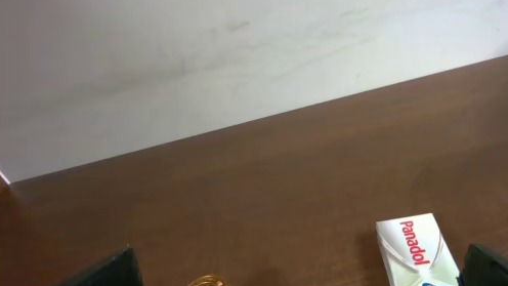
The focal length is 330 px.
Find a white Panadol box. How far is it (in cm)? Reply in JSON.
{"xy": [420, 263], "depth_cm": 25.0}
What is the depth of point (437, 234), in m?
0.272
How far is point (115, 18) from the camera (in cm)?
54.1
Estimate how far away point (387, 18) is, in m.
0.575
